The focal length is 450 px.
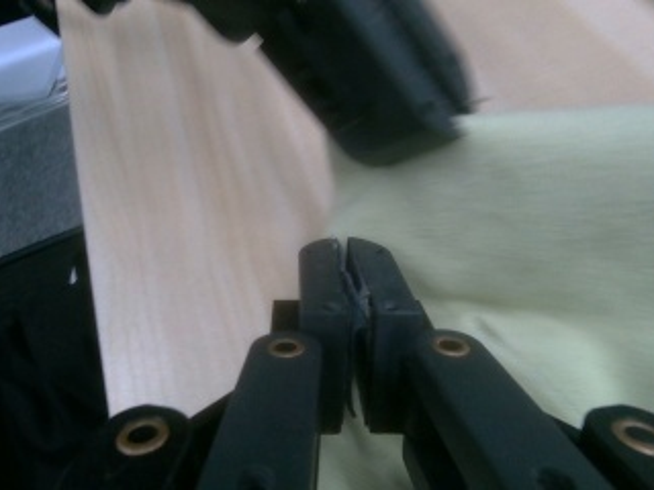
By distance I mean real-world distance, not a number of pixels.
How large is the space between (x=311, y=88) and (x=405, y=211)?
0.110 feet

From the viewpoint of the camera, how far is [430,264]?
0.321 ft

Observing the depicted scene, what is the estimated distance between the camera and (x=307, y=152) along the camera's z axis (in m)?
0.151

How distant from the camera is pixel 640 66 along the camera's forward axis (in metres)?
0.154

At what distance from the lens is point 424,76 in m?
0.090

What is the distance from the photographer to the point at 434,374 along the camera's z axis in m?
0.057

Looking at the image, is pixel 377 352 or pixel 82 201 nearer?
pixel 377 352

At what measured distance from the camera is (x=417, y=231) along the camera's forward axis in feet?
0.331

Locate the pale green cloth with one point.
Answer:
[561, 284]

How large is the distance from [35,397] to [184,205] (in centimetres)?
13.3

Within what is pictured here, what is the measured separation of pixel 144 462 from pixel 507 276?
82 mm

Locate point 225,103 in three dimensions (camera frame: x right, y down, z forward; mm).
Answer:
(-39, -54, 167)

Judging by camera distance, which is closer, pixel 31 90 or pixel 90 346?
pixel 90 346

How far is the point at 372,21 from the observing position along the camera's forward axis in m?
0.080

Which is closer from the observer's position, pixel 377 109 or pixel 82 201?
pixel 377 109

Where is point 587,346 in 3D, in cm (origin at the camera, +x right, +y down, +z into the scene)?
(5.9, 2.3, 10.5)

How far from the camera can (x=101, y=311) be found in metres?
0.131

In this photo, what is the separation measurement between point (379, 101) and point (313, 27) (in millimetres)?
19
